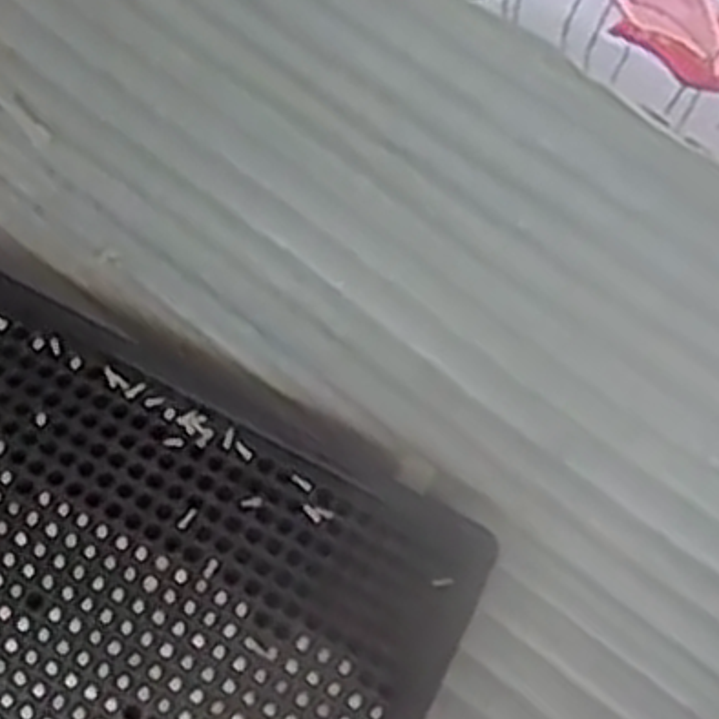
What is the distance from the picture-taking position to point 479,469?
12.17 inches

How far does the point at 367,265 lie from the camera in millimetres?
321

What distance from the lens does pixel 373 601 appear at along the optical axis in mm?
283

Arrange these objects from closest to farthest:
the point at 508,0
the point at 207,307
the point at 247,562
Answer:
the point at 508,0
the point at 247,562
the point at 207,307

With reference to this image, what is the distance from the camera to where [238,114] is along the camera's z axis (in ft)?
1.089

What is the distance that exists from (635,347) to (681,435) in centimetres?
2.2

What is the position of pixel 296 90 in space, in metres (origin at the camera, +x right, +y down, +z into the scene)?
(-0.016, -0.067, 0.334)

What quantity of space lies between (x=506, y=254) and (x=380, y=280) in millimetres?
31

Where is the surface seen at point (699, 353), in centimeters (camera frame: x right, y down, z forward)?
(7.7, -0.2, 31.9)

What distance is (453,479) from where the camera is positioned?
30.8cm

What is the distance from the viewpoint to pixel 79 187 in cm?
32.0

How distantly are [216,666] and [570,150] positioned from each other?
148 mm

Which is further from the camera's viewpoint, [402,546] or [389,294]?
[389,294]

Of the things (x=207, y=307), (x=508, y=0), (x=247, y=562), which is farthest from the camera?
(x=207, y=307)

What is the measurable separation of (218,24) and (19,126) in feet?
0.192

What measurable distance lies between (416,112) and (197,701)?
0.149 meters

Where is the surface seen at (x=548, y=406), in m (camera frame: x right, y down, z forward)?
(0.042, 0.010, 0.314)

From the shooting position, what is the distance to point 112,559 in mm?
282

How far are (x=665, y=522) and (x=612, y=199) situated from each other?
0.077 m

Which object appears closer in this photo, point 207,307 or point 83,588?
point 83,588

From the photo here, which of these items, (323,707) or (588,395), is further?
(588,395)

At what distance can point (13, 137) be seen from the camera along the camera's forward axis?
1.053 feet

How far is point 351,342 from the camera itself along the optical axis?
315 mm
